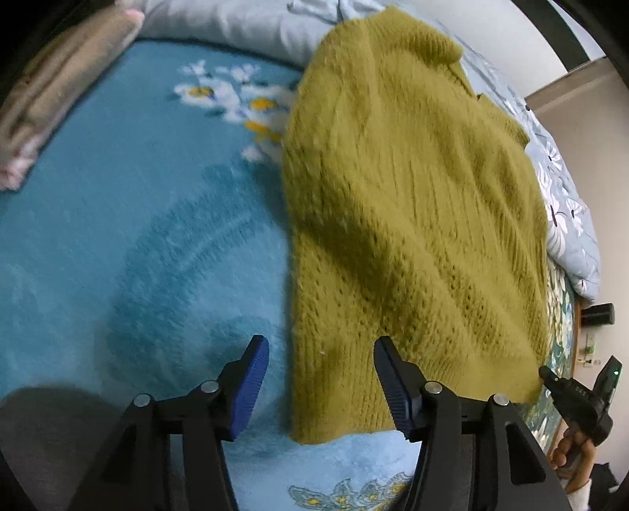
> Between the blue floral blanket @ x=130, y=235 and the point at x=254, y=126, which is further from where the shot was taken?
Of the point at x=254, y=126 and the blue floral blanket @ x=130, y=235, the one sitting further away is the point at x=254, y=126.
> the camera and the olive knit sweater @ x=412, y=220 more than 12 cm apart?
Yes.
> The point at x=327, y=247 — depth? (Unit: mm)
Seen from the camera, the point at x=327, y=247 lies at a depth of 151 mm.
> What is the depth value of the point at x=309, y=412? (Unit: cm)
The point at x=309, y=412 sits 14 cm from the camera.
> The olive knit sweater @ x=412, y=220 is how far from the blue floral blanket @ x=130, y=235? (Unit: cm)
The estimated distance from the olive knit sweater @ x=412, y=220 to the blue floral blanket @ x=130, y=235 is 20 cm.
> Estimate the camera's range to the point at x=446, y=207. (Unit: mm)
The point at x=446, y=207 lies at roughly 190 mm from the camera.
